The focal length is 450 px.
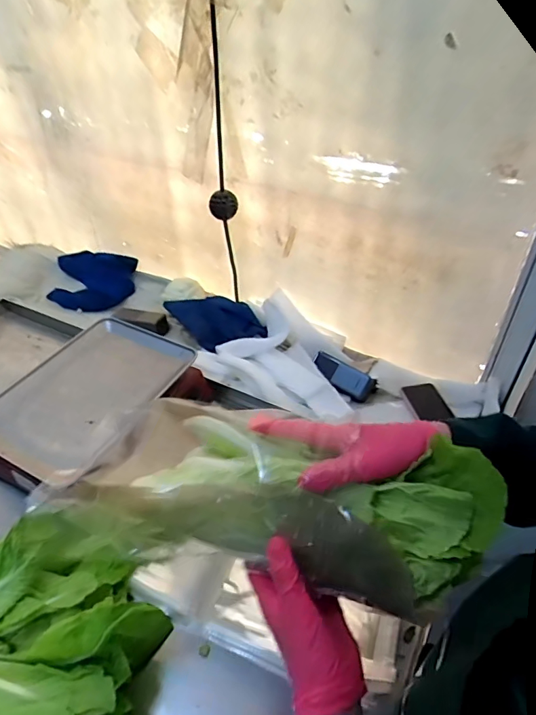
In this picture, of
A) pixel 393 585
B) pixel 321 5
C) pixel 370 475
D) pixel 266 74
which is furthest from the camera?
pixel 266 74

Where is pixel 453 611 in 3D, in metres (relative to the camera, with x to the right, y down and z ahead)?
(0.145, 0.198, 0.354)

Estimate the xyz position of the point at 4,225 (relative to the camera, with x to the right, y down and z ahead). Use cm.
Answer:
(-84.7, -42.4, 145.9)

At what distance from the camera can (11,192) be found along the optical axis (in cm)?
136.1

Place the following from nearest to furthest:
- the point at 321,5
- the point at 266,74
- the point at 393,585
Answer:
the point at 393,585, the point at 321,5, the point at 266,74

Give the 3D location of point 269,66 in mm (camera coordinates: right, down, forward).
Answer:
(2, -509, 793)

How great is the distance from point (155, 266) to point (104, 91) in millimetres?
418

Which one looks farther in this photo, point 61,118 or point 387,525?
point 61,118

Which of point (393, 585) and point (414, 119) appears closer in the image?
point (393, 585)

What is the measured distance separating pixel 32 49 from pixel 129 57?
0.973ft

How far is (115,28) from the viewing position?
2.853 feet

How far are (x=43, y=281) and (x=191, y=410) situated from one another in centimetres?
93.8

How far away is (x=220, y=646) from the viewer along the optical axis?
57.3cm

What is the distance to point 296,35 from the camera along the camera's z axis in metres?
0.76

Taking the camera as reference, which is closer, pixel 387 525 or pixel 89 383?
pixel 387 525

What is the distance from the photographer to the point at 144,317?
1.07m

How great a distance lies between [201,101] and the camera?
0.82m

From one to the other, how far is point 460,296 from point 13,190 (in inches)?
50.65

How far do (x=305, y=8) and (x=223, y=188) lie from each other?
332 millimetres

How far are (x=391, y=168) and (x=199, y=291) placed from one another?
521 mm

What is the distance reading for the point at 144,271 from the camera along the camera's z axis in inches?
49.89

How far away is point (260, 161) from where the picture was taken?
34.88 inches

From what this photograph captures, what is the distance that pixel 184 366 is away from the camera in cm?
80.7
